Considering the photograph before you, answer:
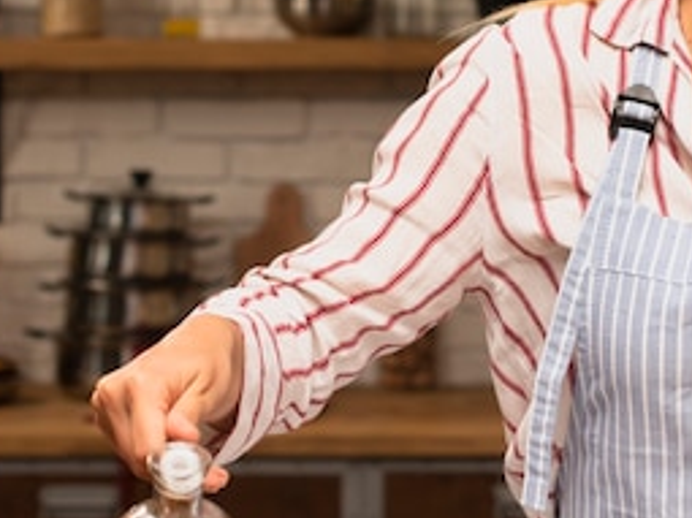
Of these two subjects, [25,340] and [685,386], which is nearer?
[685,386]

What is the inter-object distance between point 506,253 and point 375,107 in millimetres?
2577

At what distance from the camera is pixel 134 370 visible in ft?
5.44

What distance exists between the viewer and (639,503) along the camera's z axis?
6.59 ft

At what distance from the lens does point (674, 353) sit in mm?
1996

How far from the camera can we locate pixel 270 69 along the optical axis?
14.4ft

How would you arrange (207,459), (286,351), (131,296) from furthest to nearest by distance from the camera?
(131,296) > (286,351) > (207,459)

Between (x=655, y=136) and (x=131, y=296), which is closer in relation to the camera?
(x=655, y=136)

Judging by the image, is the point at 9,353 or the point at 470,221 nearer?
the point at 470,221

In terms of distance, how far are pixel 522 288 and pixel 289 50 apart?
231cm

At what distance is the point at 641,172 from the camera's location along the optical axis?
202 centimetres

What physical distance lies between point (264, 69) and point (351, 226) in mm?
2422

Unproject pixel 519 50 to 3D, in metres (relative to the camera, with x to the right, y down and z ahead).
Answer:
(0.16, -0.19, 2.06)

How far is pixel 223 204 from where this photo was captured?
4.60 meters

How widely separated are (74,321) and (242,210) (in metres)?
0.47

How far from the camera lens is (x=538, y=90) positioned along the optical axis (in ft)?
6.71

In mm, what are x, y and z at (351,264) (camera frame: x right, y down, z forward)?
(5, 5, 1977)

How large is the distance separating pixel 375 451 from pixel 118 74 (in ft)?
3.55

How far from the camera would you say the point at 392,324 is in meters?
2.00

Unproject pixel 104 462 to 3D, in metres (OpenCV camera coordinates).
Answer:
(-0.41, 0.35, 3.96)

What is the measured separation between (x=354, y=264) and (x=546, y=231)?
0.59 feet

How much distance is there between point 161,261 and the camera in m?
4.30

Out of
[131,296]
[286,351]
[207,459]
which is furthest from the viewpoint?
[131,296]
